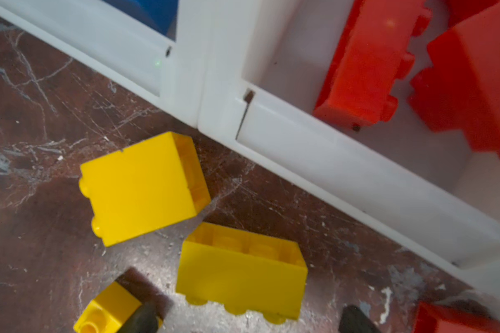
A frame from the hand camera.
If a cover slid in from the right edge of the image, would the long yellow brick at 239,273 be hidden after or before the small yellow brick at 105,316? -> before
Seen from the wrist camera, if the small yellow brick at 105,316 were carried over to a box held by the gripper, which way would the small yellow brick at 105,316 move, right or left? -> right
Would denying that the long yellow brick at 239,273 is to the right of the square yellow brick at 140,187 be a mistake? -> yes
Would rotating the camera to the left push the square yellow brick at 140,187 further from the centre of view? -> no
